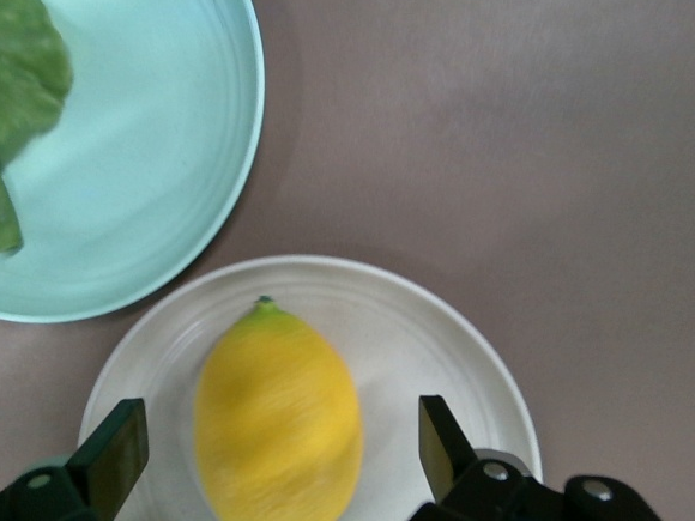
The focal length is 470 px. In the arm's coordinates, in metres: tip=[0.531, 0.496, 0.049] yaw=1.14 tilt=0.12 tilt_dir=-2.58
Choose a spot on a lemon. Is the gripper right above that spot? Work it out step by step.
Lemon: pixel (278, 419)
Going straight down, the gripper lands at: (288, 392)
Gap right in the image ≈ -0.003 m
Gap up in the image ≈ -0.009 m
Image right, in the arm's axes = (cos(yaw), sin(yaw)) = (cos(1.14), sin(1.14)) = (0.418, 0.909)
Image up, in the arm's axes = (-sin(yaw), cos(yaw)) = (-0.909, 0.418)
Move = gap right × image right + gap up × image up = -0.003 × (0.418, 0.909) + (-0.009) × (-0.909, 0.418) = (0.007, -0.006) m
New position = tip + move = (0.531, 0.496) + (0.007, -0.006) = (0.538, 0.490) m
Distance to move = √(0.007² + (-0.006)²) = 0.009 m
Lined up (within 0.02 m)? 0.009 < 0.02, so yes
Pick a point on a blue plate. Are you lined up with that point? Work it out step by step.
Blue plate: pixel (124, 192)
Going straight down, the gripper lands at: (288, 392)
Gap right in the image ≈ -0.079 m
Gap up in the image ≈ 0.078 m
Image right, in the arm's axes = (cos(yaw), sin(yaw)) = (cos(1.14), sin(1.14)) = (0.418, 0.909)
Image up, in the arm's axes = (-sin(yaw), cos(yaw)) = (-0.909, 0.418)
Move = gap right × image right + gap up × image up = -0.079 × (0.418, 0.909) + 0.078 × (-0.909, 0.418) = (-0.104, -0.039) m
New position = tip + move = (0.531, 0.496) + (-0.104, -0.039) = (0.427, 0.457) m
Distance to move = √((-0.104)² + (-0.039)²) = 0.111 m
Lined up (within 0.02 m)? 0.111 ≥ 0.02, so no
